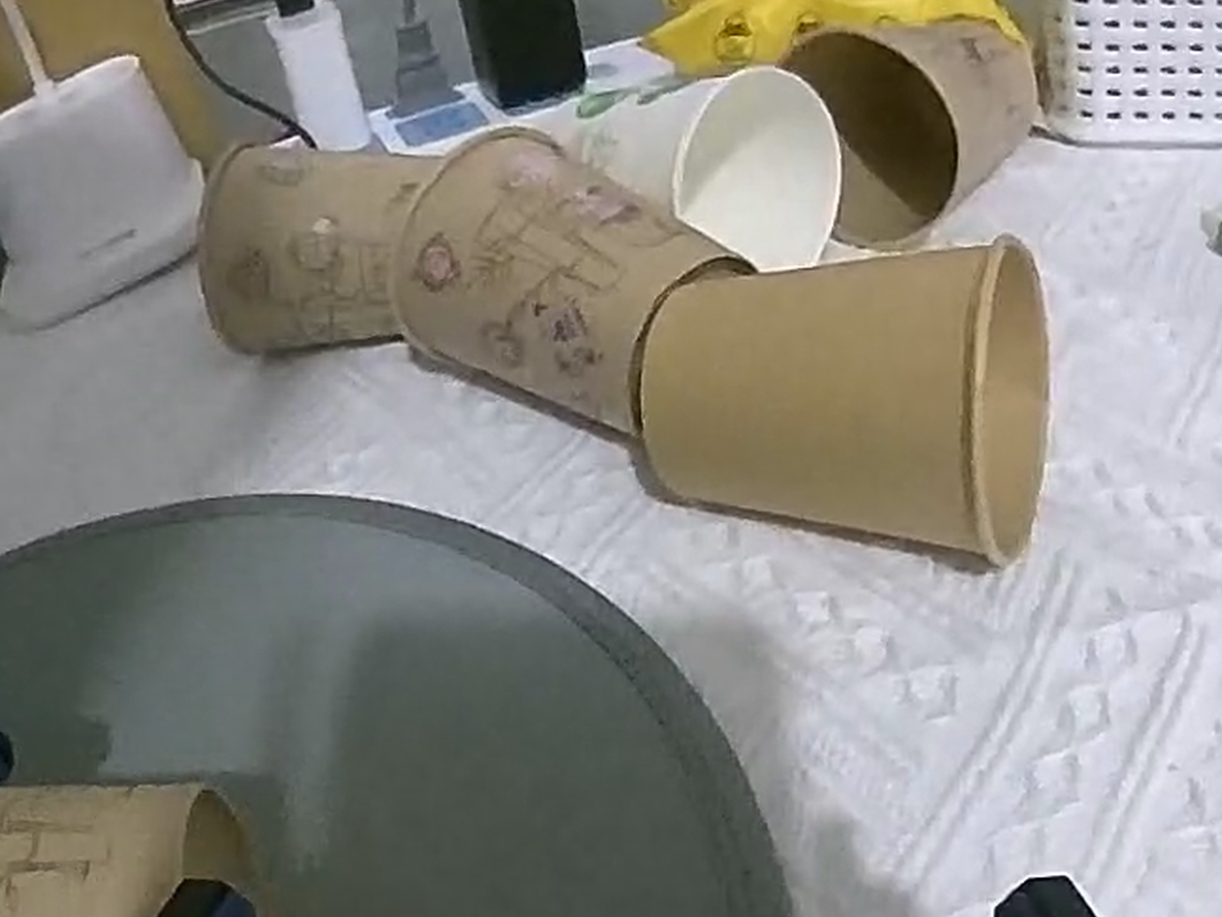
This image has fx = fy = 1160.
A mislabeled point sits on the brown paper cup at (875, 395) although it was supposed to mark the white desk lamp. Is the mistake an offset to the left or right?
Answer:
right
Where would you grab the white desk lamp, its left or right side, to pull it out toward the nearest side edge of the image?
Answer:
left
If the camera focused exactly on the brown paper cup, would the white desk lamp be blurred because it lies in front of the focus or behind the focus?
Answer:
behind the focus
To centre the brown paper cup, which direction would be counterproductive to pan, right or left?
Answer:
left
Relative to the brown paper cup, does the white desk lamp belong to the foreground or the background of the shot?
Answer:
the background
